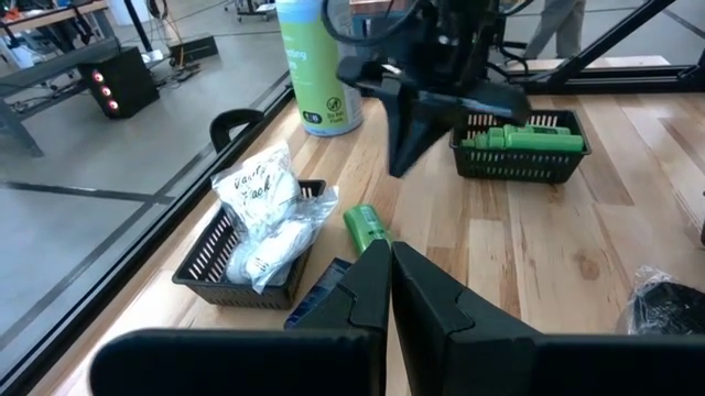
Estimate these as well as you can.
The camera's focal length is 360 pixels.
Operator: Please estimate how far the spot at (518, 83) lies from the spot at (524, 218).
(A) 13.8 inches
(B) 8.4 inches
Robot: (A)
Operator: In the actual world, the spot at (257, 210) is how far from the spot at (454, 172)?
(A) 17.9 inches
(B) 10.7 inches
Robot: (B)
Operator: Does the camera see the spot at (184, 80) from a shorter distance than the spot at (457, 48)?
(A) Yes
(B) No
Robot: (B)
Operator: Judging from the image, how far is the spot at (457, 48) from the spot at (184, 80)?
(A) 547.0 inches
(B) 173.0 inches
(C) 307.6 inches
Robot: (B)
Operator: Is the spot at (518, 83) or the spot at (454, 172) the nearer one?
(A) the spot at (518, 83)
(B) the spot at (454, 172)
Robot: (B)
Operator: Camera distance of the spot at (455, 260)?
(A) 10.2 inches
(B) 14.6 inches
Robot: (B)
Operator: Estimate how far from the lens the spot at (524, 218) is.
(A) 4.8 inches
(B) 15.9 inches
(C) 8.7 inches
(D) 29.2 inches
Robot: (B)
